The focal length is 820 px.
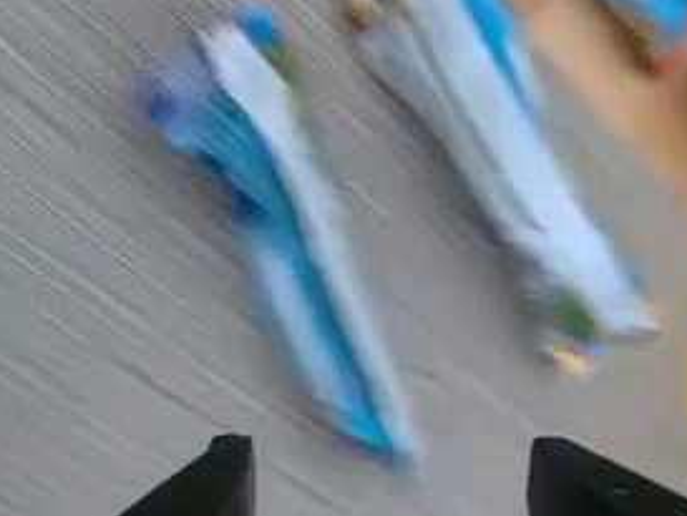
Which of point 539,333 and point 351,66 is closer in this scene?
point 351,66

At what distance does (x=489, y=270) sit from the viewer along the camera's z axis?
262mm

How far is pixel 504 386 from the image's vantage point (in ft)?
0.877

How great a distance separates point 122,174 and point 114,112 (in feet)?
0.053

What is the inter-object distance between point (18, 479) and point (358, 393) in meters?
0.094

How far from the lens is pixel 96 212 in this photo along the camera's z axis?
0.215m

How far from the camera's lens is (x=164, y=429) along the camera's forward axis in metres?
0.225

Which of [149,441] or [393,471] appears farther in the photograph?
[393,471]

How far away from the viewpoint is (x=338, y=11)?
0.778 ft

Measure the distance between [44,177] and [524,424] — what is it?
0.169 m

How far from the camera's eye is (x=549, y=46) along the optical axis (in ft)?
0.867

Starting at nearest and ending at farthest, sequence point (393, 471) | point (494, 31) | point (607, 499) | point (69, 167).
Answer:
point (607, 499), point (69, 167), point (494, 31), point (393, 471)

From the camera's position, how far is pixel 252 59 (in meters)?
0.209

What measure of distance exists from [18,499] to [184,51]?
0.420 ft

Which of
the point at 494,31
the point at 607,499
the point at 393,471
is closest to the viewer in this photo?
the point at 607,499

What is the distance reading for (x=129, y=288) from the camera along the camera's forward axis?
219 millimetres

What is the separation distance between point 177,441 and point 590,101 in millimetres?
169

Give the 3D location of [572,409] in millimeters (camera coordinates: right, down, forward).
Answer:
(78, 52, 278)

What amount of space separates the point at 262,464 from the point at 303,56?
0.387 ft

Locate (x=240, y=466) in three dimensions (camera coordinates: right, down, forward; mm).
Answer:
(-12, 24, 91)

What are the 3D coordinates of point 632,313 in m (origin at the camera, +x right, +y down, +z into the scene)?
(0.089, 0.018, 0.254)

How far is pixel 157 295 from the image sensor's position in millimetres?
222

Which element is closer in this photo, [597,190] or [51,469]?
[51,469]
